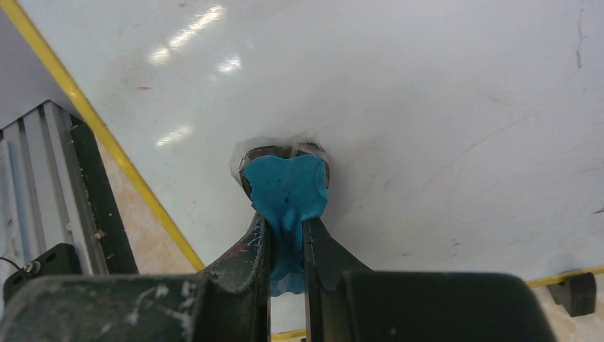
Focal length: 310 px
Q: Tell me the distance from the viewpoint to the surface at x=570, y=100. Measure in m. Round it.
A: The surface at x=570, y=100 sits about 0.13 m away.
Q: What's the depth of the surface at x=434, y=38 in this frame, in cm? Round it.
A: Its depth is about 12 cm.
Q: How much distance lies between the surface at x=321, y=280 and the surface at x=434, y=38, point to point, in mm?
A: About 101 mm apart.
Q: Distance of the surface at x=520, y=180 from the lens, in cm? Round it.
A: Roughly 14 cm from the viewpoint.
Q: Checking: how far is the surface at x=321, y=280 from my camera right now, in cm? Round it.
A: Estimated at 7 cm.
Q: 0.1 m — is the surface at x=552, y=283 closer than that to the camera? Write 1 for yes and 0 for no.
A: 0
